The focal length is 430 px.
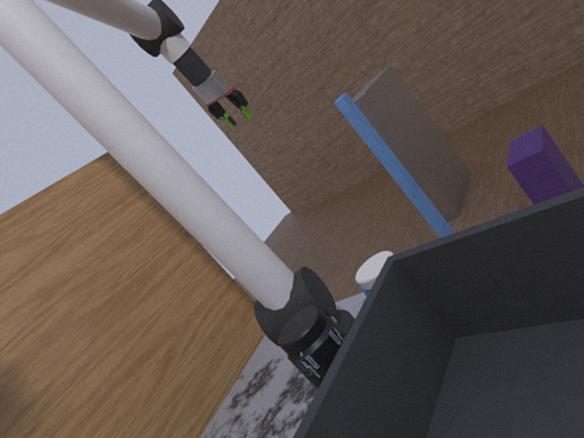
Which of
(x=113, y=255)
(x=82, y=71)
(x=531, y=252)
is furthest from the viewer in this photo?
(x=113, y=255)

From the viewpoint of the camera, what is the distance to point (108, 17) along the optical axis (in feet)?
2.434

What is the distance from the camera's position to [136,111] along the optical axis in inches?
20.59

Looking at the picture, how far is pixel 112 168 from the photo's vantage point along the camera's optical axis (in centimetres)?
80.7

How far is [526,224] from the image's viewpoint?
1.161ft

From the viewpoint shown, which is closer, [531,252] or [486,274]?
[531,252]

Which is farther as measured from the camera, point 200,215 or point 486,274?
point 200,215

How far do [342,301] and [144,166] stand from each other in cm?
41.8

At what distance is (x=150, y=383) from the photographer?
69.8 cm

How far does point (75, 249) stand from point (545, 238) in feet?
2.187

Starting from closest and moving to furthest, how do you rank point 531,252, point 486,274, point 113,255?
1. point 531,252
2. point 486,274
3. point 113,255

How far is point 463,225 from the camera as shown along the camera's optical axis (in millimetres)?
2458

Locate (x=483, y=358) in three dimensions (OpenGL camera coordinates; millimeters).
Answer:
(190, -138, -424)

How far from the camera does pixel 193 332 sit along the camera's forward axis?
782 mm

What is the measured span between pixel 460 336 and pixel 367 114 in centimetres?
214.8

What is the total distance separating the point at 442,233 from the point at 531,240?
4.470 ft

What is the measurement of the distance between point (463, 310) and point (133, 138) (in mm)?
418

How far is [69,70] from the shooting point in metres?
0.482

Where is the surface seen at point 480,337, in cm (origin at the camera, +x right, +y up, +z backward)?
(19.8, -12.4, -44.9)

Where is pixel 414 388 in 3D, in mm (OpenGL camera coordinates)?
(116, -161, -407)

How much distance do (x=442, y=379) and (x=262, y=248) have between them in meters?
0.270

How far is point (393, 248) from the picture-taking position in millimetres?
2867
